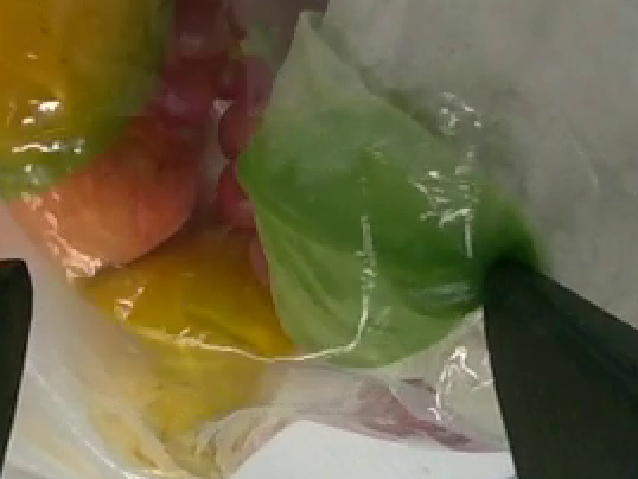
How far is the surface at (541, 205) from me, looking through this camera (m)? 0.141 m
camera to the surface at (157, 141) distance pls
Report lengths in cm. 19.6 cm
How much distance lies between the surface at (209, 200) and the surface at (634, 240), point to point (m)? 0.098 m
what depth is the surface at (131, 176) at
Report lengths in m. 0.198 m
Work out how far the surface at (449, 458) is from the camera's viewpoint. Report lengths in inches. 11.1 in
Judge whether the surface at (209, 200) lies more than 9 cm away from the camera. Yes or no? yes
